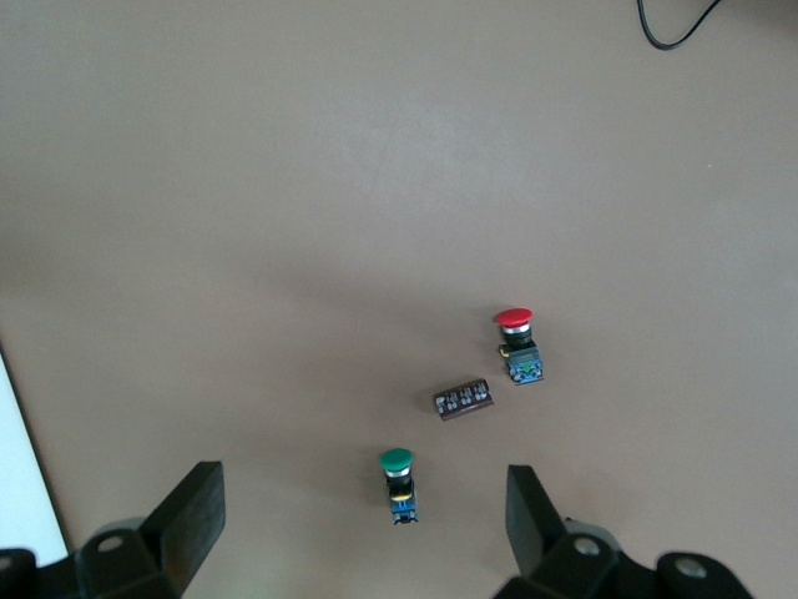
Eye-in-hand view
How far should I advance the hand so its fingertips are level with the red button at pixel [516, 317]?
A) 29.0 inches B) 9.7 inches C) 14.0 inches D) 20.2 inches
C) 14.0 inches
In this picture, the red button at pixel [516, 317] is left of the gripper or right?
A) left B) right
B) right
